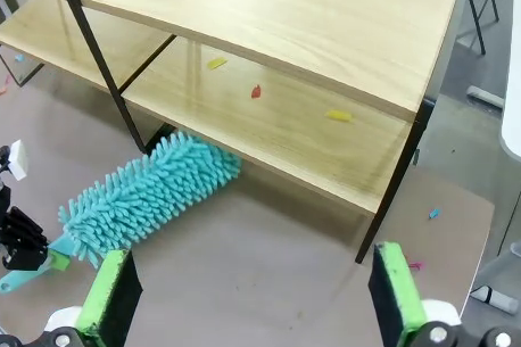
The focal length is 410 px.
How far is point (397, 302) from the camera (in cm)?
10.1
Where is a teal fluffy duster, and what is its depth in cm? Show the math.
Pixel: (115, 214)
Edges: (128, 163), (166, 221)
Size in pixels = √((166 − 128)² + (221 − 163)²) = 69 px
Real size ≈ 9.2 cm
Depth = focal length × real size ÷ size in pixels = 410 × 9.2 ÷ 69 = 54.7 cm
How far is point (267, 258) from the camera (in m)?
0.549
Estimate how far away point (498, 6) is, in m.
1.999
